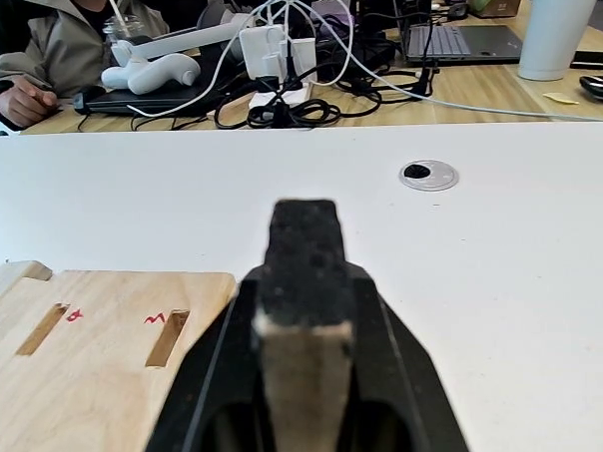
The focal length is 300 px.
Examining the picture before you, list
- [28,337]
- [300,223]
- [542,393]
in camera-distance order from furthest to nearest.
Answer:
[28,337] → [542,393] → [300,223]

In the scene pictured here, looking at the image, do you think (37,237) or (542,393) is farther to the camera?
(37,237)

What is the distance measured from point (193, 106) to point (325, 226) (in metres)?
0.567

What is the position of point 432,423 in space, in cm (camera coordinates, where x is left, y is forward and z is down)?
(-2.3, 5.1, 3.5)

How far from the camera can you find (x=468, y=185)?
0.298 meters

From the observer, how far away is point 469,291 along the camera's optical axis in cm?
20.6

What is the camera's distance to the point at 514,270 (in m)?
0.215

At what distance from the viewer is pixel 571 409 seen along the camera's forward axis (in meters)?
0.145

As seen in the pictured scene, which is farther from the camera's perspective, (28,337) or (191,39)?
(191,39)

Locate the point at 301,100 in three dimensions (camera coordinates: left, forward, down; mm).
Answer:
(0, 490, -196)

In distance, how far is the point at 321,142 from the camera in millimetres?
406

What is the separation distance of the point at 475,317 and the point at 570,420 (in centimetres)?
6.6

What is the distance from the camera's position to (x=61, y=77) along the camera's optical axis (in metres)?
0.842

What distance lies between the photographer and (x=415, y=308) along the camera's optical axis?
7.92 inches

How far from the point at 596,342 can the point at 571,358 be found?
0.021 metres

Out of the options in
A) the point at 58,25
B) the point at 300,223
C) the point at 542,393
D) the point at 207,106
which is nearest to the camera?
the point at 300,223

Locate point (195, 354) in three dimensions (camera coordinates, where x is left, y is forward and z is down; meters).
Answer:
(0.024, 0.067, 0.029)

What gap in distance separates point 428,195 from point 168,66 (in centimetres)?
54.7

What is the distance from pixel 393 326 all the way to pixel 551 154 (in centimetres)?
36.4

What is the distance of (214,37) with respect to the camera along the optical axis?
0.632m

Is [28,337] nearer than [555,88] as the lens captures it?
Yes

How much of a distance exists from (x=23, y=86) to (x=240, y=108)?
478 mm

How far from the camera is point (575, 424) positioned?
0.140 m
